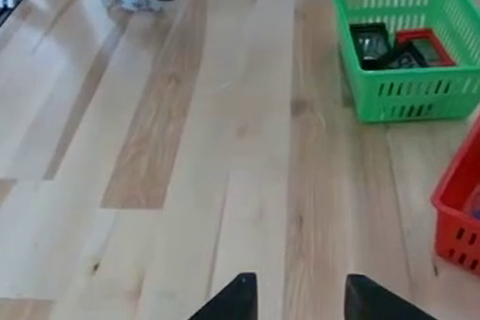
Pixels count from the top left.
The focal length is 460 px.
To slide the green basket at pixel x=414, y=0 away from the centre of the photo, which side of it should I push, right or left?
left
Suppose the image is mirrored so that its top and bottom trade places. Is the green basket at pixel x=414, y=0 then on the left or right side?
right
